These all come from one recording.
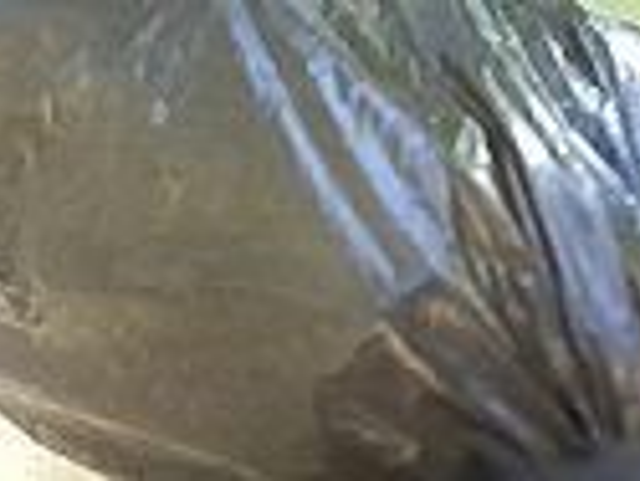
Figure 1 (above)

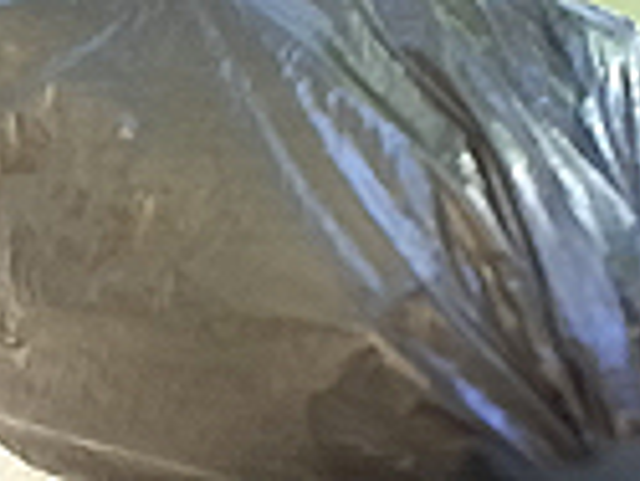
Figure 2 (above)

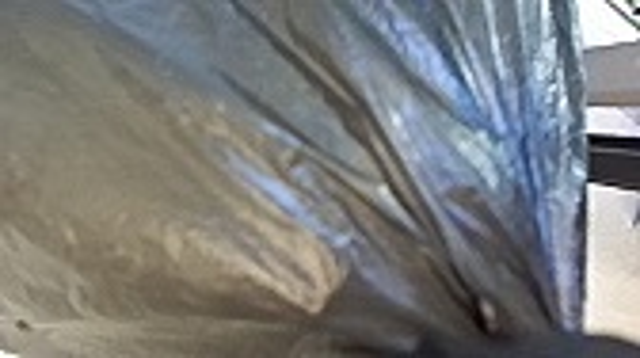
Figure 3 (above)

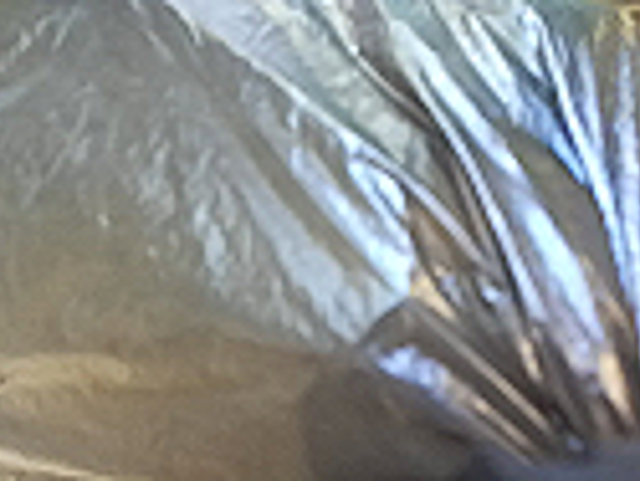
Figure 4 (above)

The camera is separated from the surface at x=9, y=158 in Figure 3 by 0.126 meters.
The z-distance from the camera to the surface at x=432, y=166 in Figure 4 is 0.124 meters.
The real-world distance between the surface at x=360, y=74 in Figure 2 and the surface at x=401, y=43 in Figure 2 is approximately 0.016 meters.
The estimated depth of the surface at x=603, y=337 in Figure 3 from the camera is 0.081 meters.
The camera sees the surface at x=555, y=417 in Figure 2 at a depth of 0.117 meters.
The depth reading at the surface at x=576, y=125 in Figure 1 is 0.116 meters.
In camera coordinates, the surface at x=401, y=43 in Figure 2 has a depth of 0.133 meters.
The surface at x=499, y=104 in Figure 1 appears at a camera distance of 0.115 meters.
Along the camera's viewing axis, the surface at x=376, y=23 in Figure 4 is 0.133 meters out.
